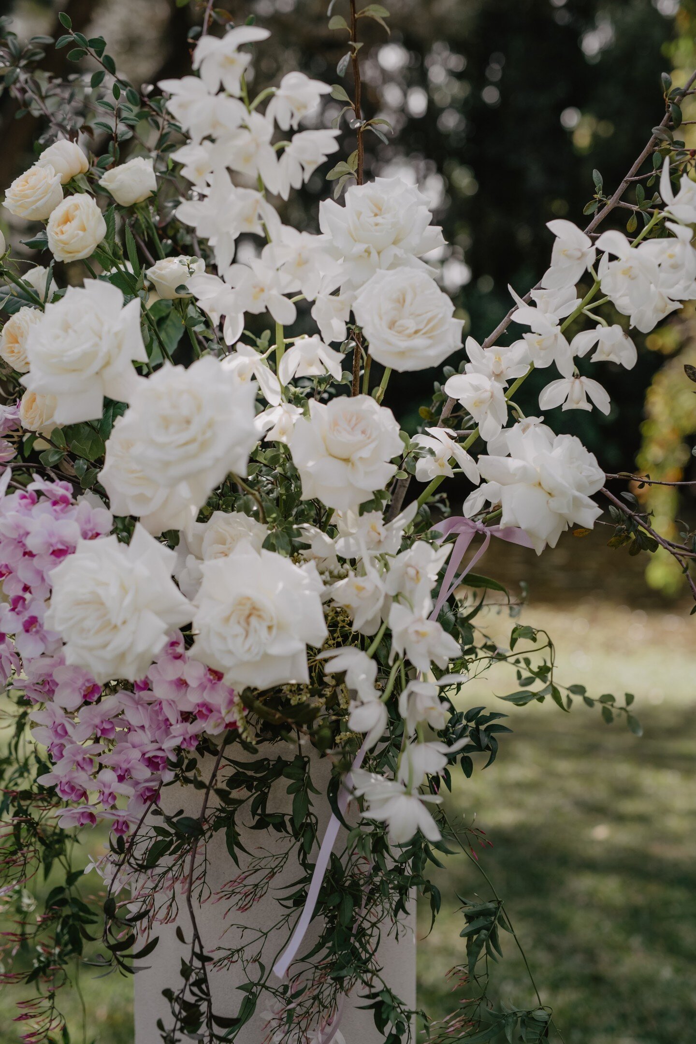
dist the pink flower cluster at x=123, y=732 to the hanging ribbon tail at x=317, y=873 = 0.17 m
the pink flower cluster at x=123, y=732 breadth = 0.15 m
the pink flower cluster at x=123, y=732 vs the cream rose at x=186, y=433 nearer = The cream rose
the cream rose at x=186, y=433 width (real) = 0.10 m
the hanging ribbon tail at x=317, y=873 depth (from camera) = 1.00 m
